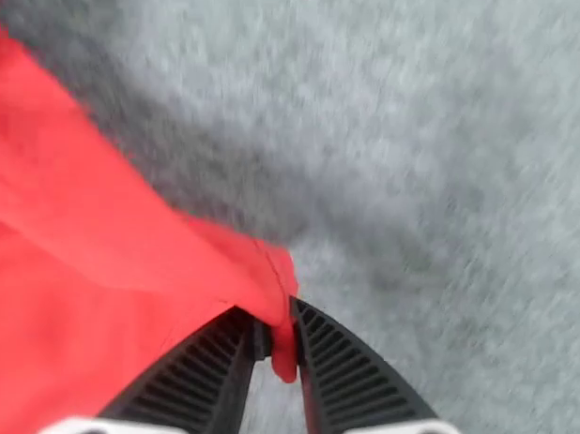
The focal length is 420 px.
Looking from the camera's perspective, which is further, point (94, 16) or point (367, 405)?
point (94, 16)

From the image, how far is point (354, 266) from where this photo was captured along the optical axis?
8.57 inches

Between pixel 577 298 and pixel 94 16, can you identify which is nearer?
pixel 94 16

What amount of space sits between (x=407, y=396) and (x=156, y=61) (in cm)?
17.8

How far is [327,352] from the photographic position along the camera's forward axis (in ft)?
0.325

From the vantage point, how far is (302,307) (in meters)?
0.123

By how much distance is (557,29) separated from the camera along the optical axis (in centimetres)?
23.4

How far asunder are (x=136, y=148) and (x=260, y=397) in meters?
0.136

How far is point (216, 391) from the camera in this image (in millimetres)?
90

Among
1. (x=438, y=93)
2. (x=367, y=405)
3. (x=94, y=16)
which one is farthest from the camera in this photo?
(x=438, y=93)

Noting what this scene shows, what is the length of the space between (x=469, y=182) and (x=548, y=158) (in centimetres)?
5.1

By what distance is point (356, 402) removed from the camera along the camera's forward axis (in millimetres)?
84

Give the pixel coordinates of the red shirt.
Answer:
(106, 274)

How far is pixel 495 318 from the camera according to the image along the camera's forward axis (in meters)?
0.233

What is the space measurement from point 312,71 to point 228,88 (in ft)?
0.140

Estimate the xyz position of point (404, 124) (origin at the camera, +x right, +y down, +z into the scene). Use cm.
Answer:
(6.0, -4.9, 22.0)

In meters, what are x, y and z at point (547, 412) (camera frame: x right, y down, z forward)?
(0.151, 0.115, 0.243)

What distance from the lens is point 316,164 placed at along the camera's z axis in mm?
213
